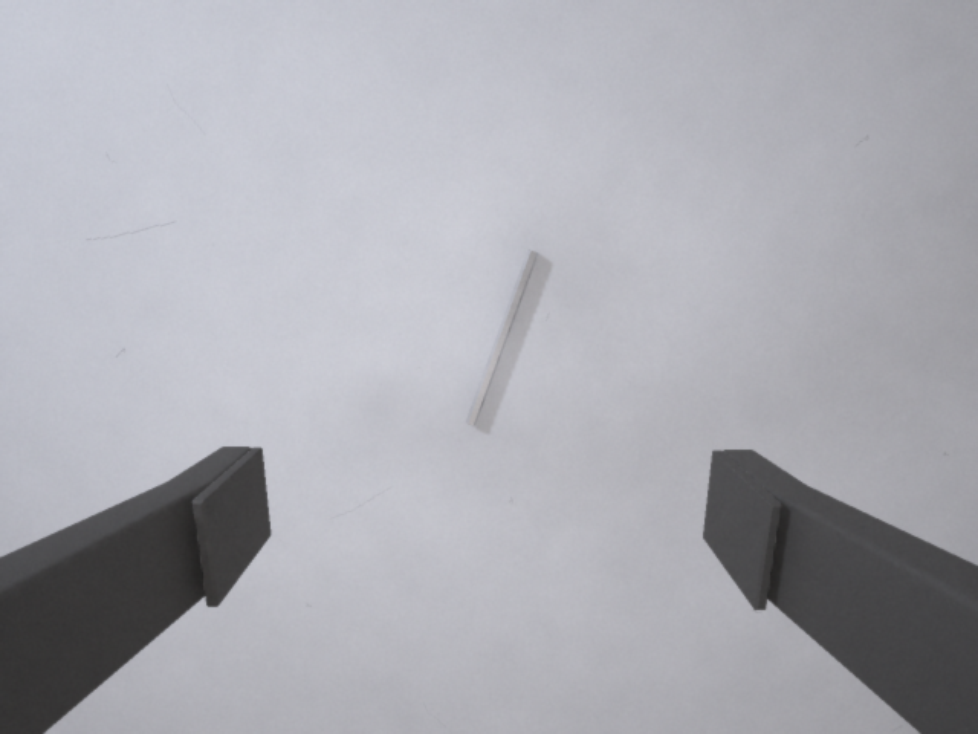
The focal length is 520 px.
closer object to fingertips the driver bit vs pixel (352, 72) ... driver bit
pixel (668, 571) ahead of fingertips along the gripper's pointing direction (cm) ... 12.6
measured fingertip distance to pixel (935, 396) (cm) ... 23.8
